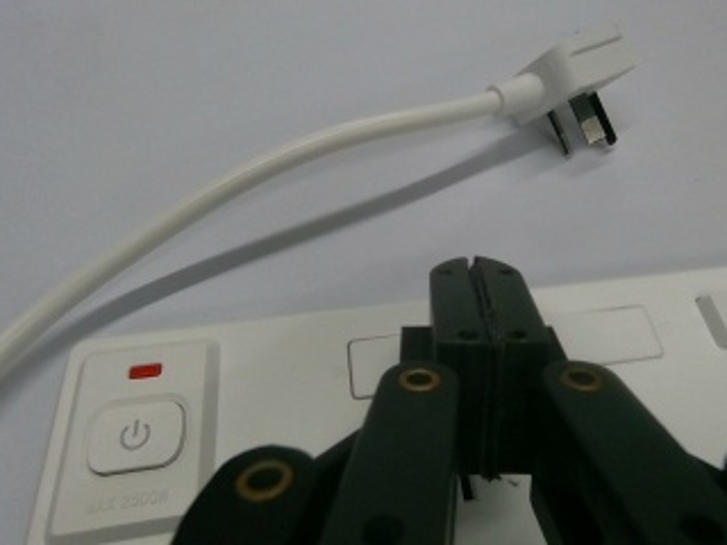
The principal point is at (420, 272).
Prompt: Can you work out the 3D position of the power button relative to the camera? Please use x right, y down, z forward and give the numbers in inches.
Response: (-2.2, 1.3, 3.9)

Prompt: Please provide the camera-relative position of the plug as an (x, y, z) triple in inches, using the convention x right, y down, z forward.
Response: (1.8, -2.4, 6.3)

